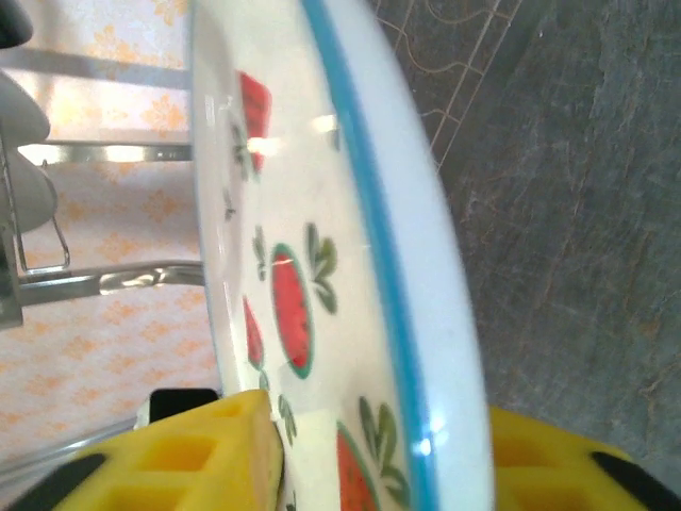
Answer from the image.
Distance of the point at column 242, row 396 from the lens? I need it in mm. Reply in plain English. The point at column 242, row 396 has a depth from the camera of 85mm.
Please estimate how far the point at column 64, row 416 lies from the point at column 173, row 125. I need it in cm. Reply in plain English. Measured in 3D, the distance from the point at column 64, row 416 to the point at column 173, row 125 is 63cm.
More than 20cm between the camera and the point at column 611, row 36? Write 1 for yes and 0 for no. 1
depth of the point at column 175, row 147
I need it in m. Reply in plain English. The point at column 175, row 147 sits 0.58m from the camera.
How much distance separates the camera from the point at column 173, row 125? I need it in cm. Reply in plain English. Measured from the camera, the point at column 173, row 125 is 56cm away.
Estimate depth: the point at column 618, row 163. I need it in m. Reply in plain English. Measured from the camera, the point at column 618, row 163 is 0.28m away.
